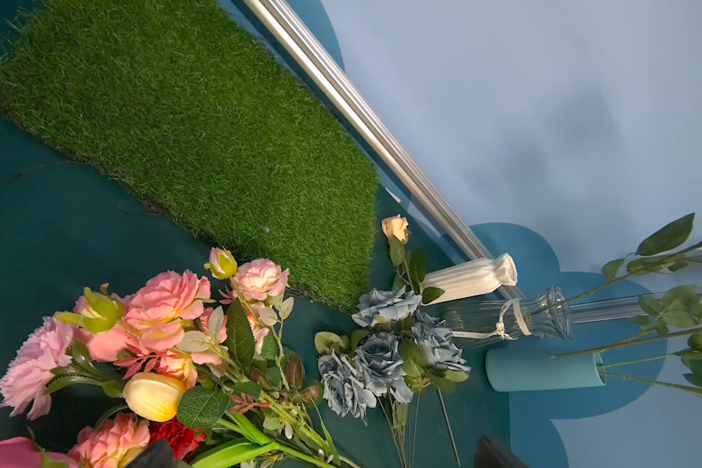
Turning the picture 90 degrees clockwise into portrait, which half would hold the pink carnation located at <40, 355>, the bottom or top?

top

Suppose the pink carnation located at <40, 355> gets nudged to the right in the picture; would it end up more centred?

yes

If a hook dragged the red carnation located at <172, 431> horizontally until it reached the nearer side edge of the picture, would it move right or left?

left

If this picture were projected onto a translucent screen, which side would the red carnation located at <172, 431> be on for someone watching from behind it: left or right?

right

